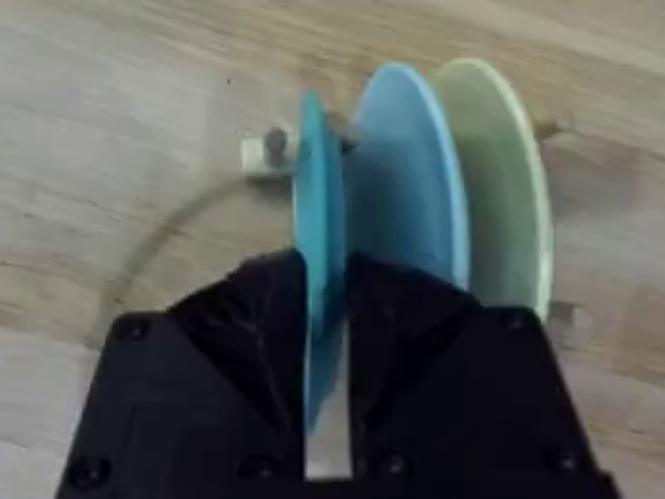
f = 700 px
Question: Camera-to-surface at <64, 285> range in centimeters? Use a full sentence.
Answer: Relative to the camera, the surface at <64, 285> sits at a depth of 29.4 cm.

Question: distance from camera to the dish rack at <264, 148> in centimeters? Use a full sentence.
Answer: The camera depth at the dish rack at <264, 148> is 28.6 cm.

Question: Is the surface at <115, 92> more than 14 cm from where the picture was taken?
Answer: Yes.

